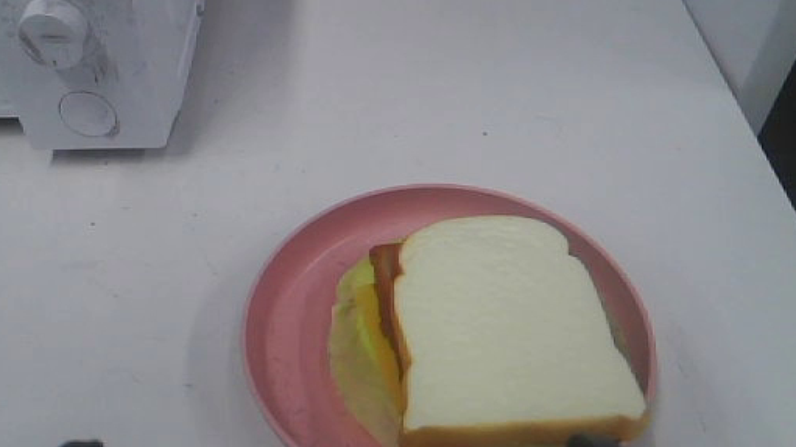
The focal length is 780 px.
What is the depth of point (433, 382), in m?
0.355
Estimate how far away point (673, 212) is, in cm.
49.4
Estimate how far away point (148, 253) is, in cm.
48.5
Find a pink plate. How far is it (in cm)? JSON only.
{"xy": [288, 313], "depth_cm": 43.9}
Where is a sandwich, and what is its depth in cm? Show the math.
Location: (475, 354)
Opposite edges: (353, 415), (601, 305)
Span in pixels = √((601 − 353)² + (415 − 305)²) = 271 px
Real span ≈ 13.2 cm
Distance = focal length × real span ÷ span in pixels = 780 × 13.2 ÷ 271 = 38.0 cm
